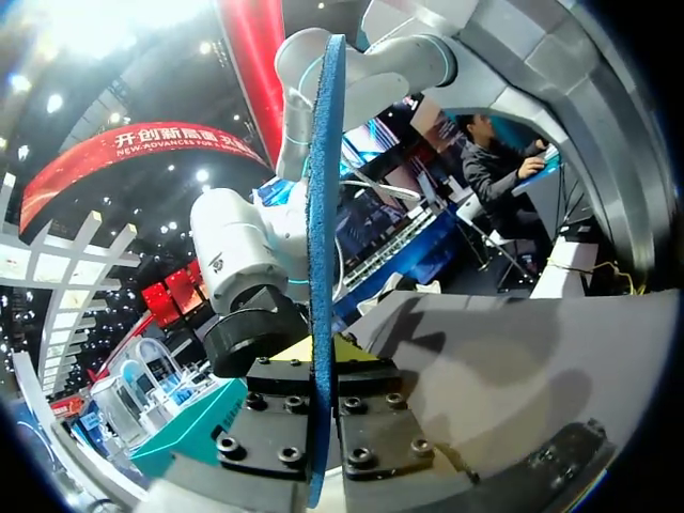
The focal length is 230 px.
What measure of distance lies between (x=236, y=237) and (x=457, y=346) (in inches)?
13.93

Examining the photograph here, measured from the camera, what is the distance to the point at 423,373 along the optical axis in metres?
0.307

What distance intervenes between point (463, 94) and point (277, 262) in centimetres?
47.0

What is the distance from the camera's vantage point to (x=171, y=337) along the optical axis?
480.2cm

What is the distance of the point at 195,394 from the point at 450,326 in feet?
18.985

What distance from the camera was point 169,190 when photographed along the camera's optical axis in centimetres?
404.7

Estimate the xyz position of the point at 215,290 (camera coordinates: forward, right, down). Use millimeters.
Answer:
(206, -121, 35)

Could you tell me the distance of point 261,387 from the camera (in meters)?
0.072

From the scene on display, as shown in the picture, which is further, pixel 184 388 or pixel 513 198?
pixel 184 388

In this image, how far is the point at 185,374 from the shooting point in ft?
12.955

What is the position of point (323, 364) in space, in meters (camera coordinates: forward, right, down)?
(0.079, -0.004, 0.041)

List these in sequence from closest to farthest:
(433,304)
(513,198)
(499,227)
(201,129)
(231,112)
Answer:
(433,304), (513,198), (499,227), (201,129), (231,112)

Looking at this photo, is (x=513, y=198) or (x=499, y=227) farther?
(x=499, y=227)

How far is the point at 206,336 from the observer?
5.69 inches

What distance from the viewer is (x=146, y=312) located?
4762mm

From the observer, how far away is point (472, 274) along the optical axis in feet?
6.892

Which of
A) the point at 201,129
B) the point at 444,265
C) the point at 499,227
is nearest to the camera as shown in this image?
the point at 499,227

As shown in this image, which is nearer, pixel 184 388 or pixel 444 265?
pixel 444 265

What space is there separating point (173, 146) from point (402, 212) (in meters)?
4.046

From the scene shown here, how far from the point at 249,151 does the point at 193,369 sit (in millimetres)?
5350

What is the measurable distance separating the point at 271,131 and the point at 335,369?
523.4 centimetres

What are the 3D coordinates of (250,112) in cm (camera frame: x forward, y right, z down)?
(405.0, -185.3, -317.3)

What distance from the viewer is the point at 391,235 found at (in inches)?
97.07
